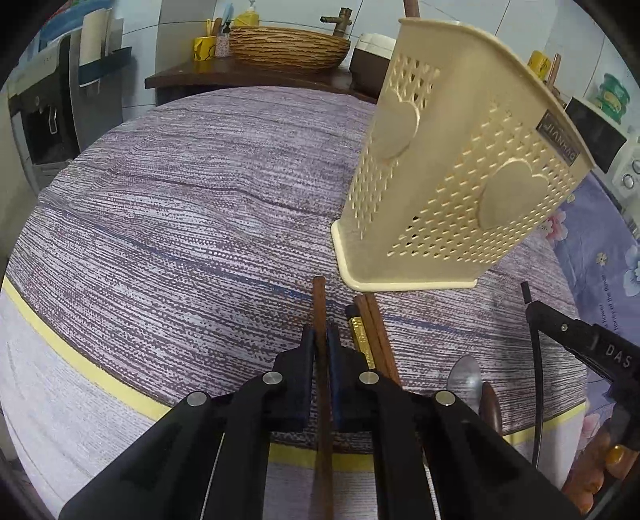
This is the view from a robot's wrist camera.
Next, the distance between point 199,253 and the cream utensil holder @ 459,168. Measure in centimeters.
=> About 15.2 centimeters
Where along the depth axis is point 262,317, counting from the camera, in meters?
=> About 0.132 meters
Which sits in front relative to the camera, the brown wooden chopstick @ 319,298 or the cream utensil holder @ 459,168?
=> The cream utensil holder
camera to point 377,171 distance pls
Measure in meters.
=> About 0.115 meters
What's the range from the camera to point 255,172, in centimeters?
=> About 20.4 centimeters
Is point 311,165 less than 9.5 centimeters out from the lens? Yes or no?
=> No
